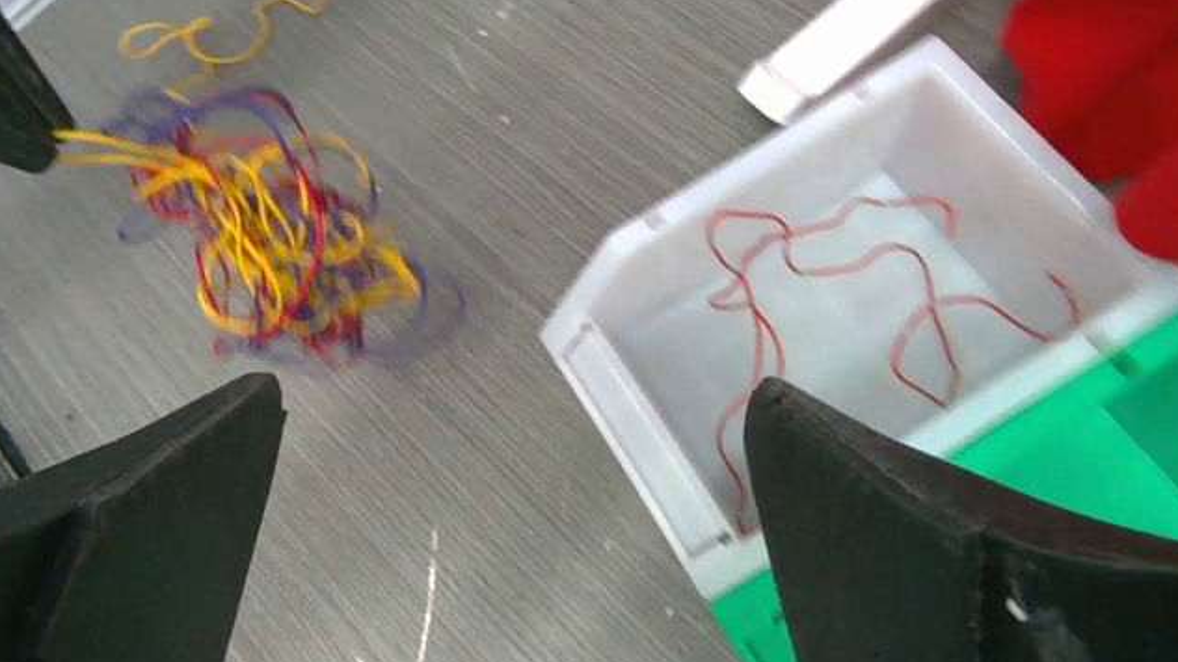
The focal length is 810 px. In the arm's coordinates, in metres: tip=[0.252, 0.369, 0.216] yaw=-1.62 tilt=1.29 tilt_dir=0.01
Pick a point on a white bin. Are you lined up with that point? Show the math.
White bin: at (912, 136)
Going straight down, the gripper lands at: (606, 532)
Offset right in the image ≈ 0.132 m
Offset up in the image ≈ 0.141 m
Image right, in the arm's axes = (cos(yaw), sin(yaw)) = (cos(-1.62), sin(-1.62)) = (-0.049, -0.999)
Image up, in the arm's axes = (-sin(yaw), cos(yaw)) = (0.999, -0.049)
Move = offset right × image right + offset up × image up = 0.132 × (-0.049, -0.999) + 0.141 × (0.999, -0.049) = (0.134, -0.139) m
Goal = tip + move = (0.252, 0.369) + (0.134, -0.139) = (0.386, 0.230) m
Length of the move = √(0.134² + (-0.139)²) = 0.193 m
Lined up (within 0.02 m)? 0.193 ≥ 0.02, so no
